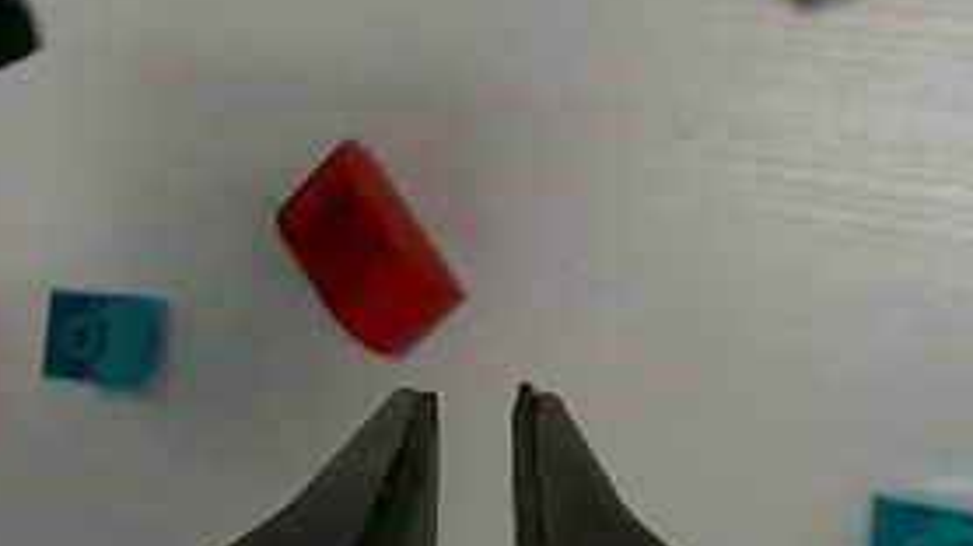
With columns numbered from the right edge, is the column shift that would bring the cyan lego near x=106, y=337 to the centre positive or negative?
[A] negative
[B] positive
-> A
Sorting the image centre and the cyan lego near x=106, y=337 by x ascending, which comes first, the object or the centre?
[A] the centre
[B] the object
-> B
